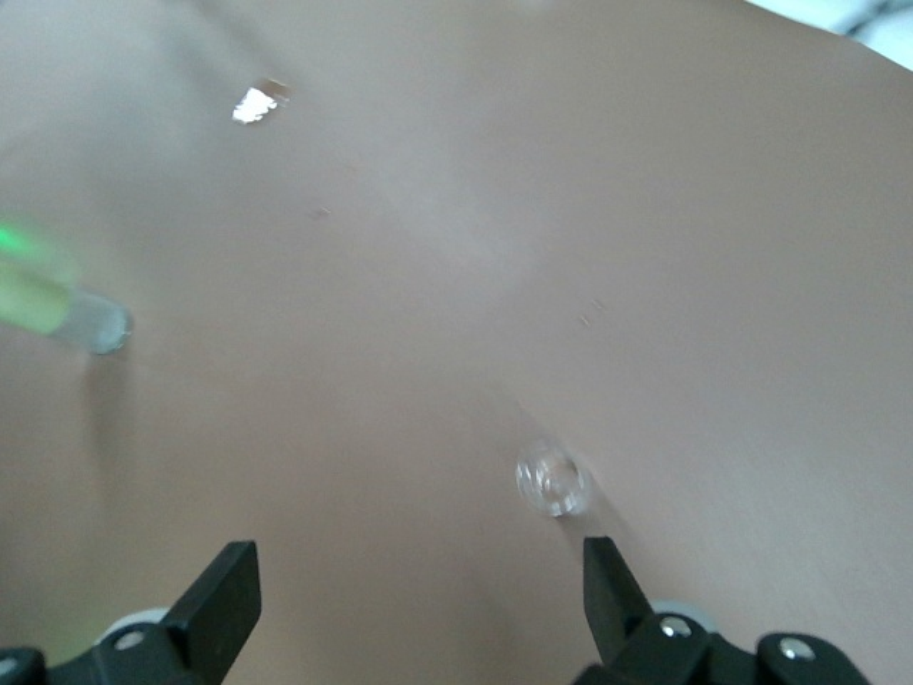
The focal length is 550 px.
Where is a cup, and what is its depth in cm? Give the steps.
Position in the image: (554, 480)
Edge pixels: (523, 456), (586, 510)
Size in the image = √((586 - 523)² + (510 - 456)²) = 83 px
Actual size ≈ 6.9 cm
Distance = focal length · actual size / size in the image = 550 · 6.9 / 83 = 45.7 cm
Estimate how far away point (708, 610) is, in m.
0.40
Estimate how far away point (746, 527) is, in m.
0.40
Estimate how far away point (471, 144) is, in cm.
62.5
